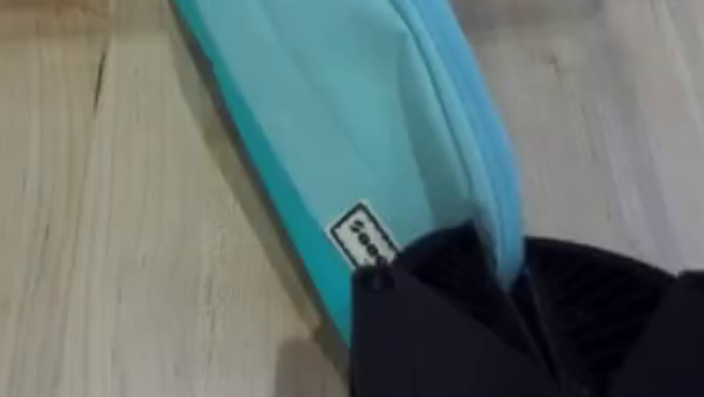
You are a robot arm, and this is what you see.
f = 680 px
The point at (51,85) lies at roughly 28 centimeters from the camera.
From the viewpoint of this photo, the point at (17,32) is 28 centimeters away.
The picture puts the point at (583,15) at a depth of 35 centimeters.
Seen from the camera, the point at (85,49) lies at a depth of 29 centimeters.
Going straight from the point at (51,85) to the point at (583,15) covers 25 centimeters.
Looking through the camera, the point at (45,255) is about 25 centimeters away.
